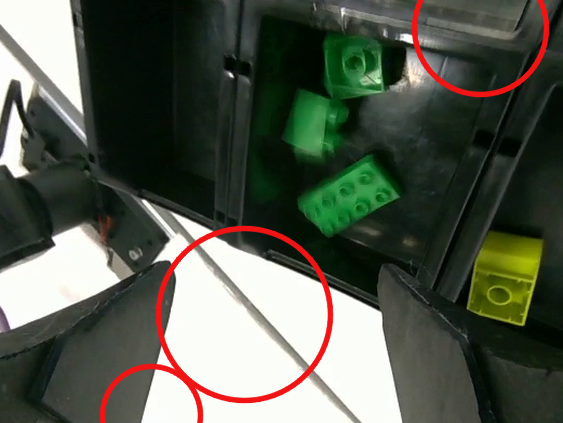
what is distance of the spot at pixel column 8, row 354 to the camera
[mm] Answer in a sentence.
The camera sees the spot at pixel column 8, row 354 at a depth of 70 mm.
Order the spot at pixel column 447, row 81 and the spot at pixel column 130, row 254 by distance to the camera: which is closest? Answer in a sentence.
Weighing the spot at pixel column 447, row 81 against the spot at pixel column 130, row 254 for camera distance, the nearer is the spot at pixel column 447, row 81.
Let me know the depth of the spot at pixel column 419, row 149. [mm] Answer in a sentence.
In camera coordinates, the spot at pixel column 419, row 149 has a depth of 252 mm.
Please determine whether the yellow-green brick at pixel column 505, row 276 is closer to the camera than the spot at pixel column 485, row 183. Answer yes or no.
No
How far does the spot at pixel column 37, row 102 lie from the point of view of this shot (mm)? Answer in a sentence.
The estimated depth of the spot at pixel column 37, row 102 from the camera is 429 mm.
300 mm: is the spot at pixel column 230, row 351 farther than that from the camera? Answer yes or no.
Yes
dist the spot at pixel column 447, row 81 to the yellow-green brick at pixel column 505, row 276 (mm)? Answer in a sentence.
The segment joining the spot at pixel column 447, row 81 and the yellow-green brick at pixel column 505, row 276 has a length of 112 mm.
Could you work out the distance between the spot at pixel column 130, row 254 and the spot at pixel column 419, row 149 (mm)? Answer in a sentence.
distance from the spot at pixel column 130, row 254 to the spot at pixel column 419, row 149 is roughly 312 mm
